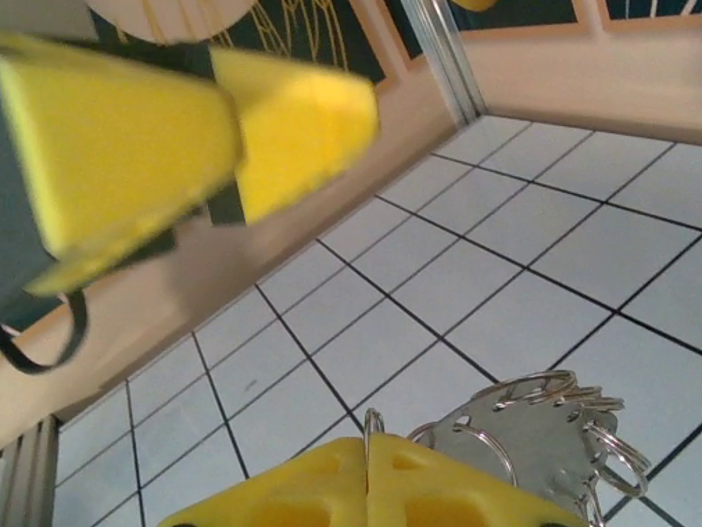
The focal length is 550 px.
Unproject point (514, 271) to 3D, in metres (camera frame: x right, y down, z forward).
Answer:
(0.147, 0.007, 0.494)

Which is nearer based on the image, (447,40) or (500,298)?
(500,298)

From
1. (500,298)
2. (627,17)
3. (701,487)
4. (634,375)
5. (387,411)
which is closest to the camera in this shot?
(701,487)

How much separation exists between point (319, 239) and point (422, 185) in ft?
0.499

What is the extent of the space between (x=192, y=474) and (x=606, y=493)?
0.349m

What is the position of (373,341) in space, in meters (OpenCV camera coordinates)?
(0.022, 0.073, 0.513)

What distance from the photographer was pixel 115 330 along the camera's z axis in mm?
720

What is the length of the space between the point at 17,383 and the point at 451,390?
57.0 cm

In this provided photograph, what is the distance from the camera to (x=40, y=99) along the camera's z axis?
0.297ft

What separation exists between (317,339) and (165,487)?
0.195 meters

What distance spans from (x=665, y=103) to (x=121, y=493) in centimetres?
65.1

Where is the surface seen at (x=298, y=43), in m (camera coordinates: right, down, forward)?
(-0.067, -0.283, 0.704)

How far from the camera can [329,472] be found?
7.8 cm

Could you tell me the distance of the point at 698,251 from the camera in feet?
1.337

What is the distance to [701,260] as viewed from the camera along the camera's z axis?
0.401 meters

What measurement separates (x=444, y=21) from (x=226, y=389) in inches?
21.78

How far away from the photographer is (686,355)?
0.349m

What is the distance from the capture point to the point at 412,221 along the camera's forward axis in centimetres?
64.8

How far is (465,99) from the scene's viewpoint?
2.632ft

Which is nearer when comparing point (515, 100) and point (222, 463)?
point (222, 463)

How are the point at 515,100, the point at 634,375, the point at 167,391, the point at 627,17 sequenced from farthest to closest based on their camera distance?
1. the point at 515,100
2. the point at 167,391
3. the point at 627,17
4. the point at 634,375

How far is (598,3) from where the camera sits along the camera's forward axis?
1.733 ft

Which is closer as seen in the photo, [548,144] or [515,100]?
[548,144]
